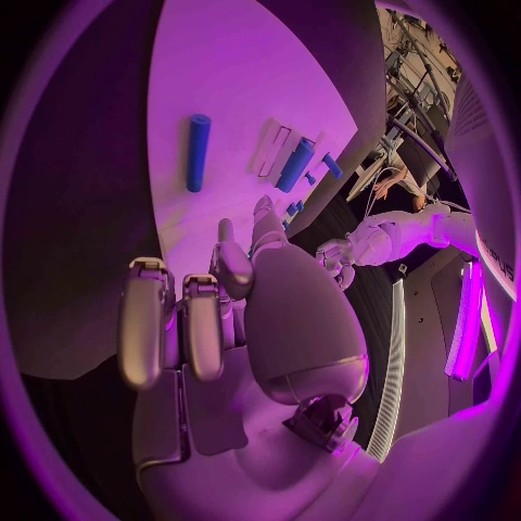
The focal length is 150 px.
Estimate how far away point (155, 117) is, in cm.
6.2
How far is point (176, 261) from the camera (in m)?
0.196
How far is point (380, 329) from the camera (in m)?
1.420
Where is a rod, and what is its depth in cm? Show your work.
Pixel: (198, 153)
Edges: (195, 192), (201, 114)
Apparent span = √((201 - 195)² + (192 - 114)²) = 78 px
Actual span ≈ 5.1 cm
Depth = focal length × actual span / apparent span = 150 × 5.1 / 78 = 9.8 cm
